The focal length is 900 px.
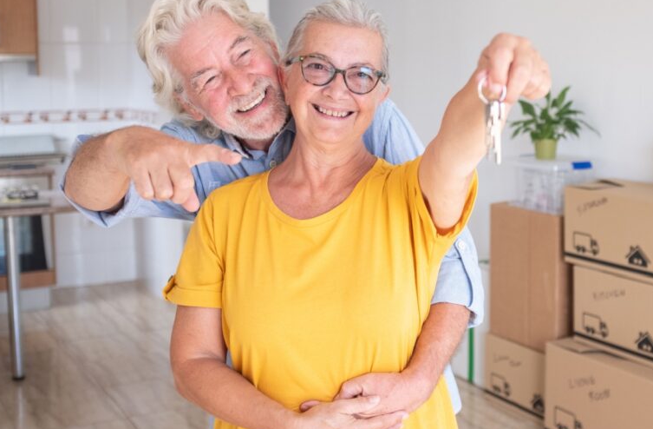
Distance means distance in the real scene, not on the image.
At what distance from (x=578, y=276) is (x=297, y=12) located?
11.3 feet

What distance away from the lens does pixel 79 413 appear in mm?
4300

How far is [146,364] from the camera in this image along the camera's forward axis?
4.99 metres

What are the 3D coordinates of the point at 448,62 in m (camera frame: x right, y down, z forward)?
(0.65, -0.80, 4.72)

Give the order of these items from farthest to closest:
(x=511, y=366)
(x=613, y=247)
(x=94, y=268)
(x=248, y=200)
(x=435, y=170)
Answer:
(x=94, y=268), (x=511, y=366), (x=613, y=247), (x=248, y=200), (x=435, y=170)

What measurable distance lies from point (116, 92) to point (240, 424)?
569cm

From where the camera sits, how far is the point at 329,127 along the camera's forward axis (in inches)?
55.2

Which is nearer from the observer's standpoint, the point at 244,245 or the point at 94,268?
the point at 244,245

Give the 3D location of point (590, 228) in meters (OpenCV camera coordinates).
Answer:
(1.04, 0.06, 3.49)

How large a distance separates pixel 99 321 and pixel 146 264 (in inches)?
38.8

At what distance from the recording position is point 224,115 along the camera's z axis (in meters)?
1.62

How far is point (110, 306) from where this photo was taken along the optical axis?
20.6 feet

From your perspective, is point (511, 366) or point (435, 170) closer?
point (435, 170)

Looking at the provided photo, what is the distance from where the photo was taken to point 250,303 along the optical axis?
4.67ft

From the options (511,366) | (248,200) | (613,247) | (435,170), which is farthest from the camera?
(511,366)

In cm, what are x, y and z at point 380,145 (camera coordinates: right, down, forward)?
(10, -13, 167)

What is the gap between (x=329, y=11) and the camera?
142cm

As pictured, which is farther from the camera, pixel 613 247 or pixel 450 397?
pixel 613 247

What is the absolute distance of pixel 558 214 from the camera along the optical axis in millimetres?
3713

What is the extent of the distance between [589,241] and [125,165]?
2587 mm

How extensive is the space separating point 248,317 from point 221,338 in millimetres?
136

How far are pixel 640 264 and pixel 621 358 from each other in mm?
403

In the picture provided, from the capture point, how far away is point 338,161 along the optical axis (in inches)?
57.8
